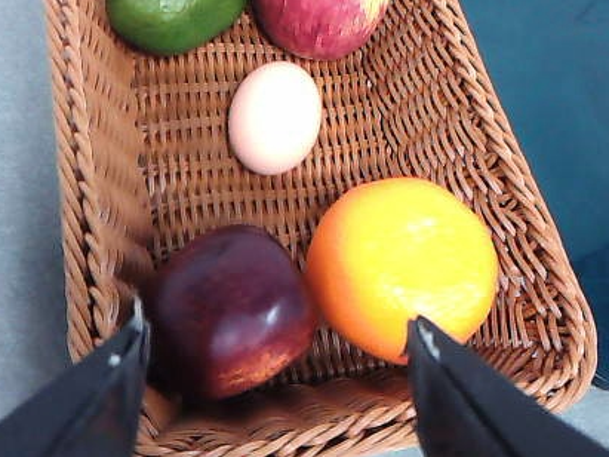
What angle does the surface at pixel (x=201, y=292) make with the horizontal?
approx. 20°
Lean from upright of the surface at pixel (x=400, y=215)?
approx. 75°
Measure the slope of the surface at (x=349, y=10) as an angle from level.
approx. 70°
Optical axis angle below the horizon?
approx. 63°
